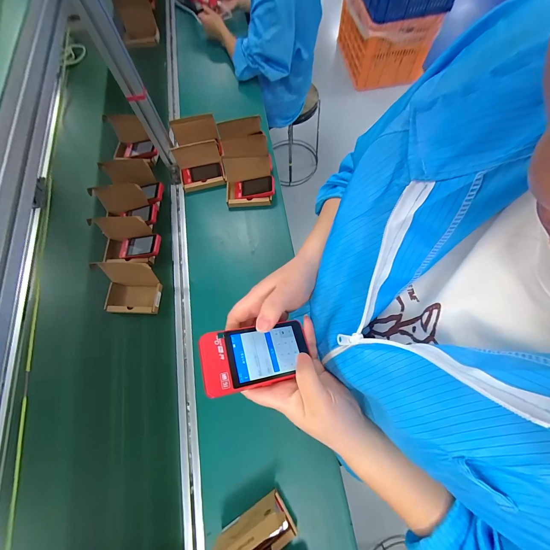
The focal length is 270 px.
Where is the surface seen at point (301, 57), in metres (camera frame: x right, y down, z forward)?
(0.100, -0.828, 1.034)

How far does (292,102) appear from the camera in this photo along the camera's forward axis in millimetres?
1230

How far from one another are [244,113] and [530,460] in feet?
4.762

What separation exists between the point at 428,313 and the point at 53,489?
950 mm

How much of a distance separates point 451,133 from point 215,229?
0.704m

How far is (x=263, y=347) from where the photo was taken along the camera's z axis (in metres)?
0.295

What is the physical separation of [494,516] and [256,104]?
1431 mm

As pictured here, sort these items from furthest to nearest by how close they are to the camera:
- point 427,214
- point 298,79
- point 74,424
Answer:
point 298,79, point 74,424, point 427,214

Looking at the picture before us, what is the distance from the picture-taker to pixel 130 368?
32.94 inches

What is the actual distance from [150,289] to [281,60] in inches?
38.83

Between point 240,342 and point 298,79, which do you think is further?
point 298,79

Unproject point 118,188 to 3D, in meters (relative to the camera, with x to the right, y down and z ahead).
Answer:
(-0.489, -0.270, 0.846)

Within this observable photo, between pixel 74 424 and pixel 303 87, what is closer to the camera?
pixel 74 424

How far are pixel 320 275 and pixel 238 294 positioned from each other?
0.506m

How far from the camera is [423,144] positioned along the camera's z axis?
20.8cm

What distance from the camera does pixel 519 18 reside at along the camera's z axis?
0.190 meters

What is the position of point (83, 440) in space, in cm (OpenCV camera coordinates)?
(-52.5, 45.2, 74.2)

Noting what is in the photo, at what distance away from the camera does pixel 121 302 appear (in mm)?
753

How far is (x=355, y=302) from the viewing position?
0.290m

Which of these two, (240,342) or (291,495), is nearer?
(240,342)

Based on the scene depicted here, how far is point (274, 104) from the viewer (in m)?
1.199

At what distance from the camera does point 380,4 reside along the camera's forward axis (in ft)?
5.375

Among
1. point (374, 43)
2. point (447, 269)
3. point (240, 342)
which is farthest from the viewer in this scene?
point (374, 43)
